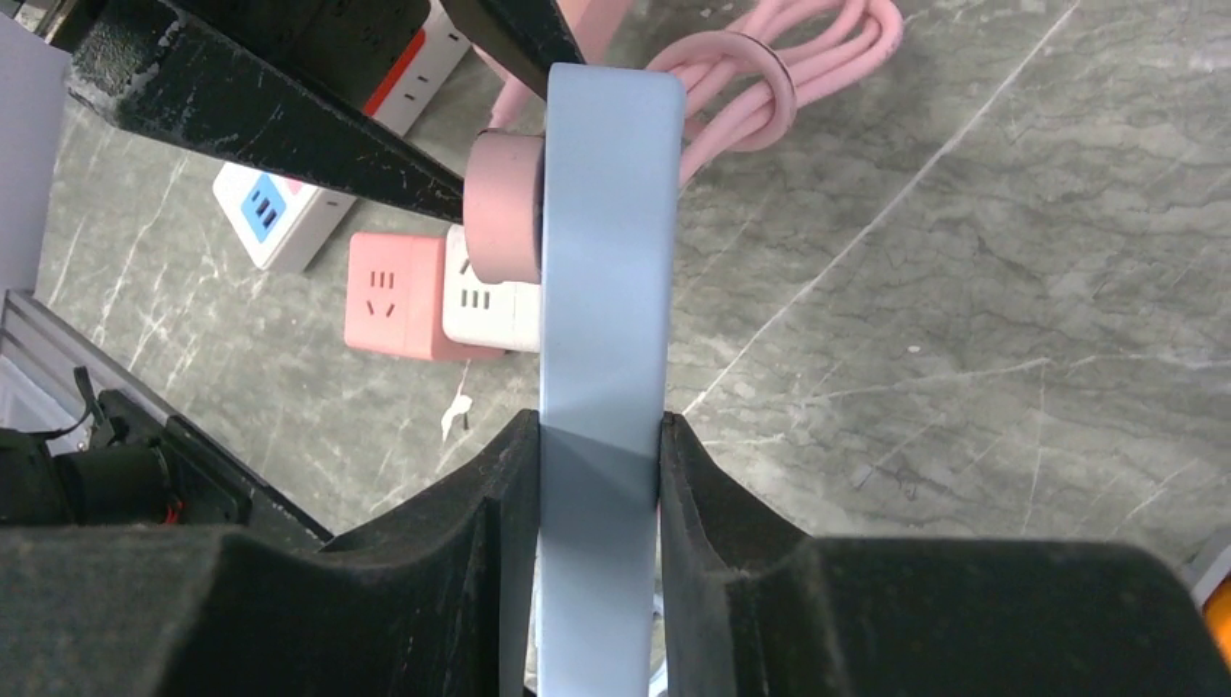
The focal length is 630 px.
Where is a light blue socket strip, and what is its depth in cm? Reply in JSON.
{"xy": [613, 108], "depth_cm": 12.3}
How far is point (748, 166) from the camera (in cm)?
28.6
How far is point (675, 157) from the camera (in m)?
0.126
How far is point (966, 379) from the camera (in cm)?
25.0
